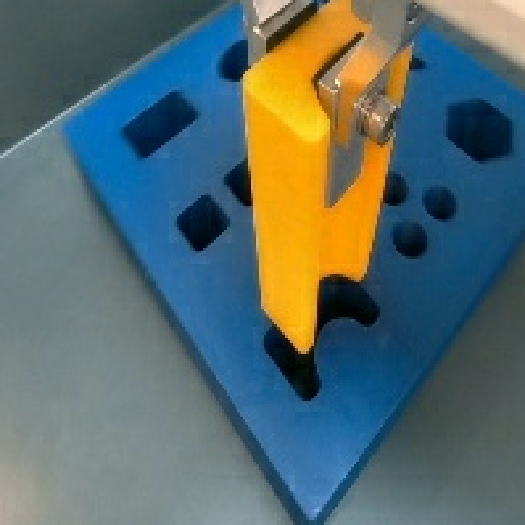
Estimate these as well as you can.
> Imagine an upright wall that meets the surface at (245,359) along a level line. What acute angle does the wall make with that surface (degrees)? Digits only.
90
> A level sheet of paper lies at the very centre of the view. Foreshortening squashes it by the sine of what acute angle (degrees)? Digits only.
57
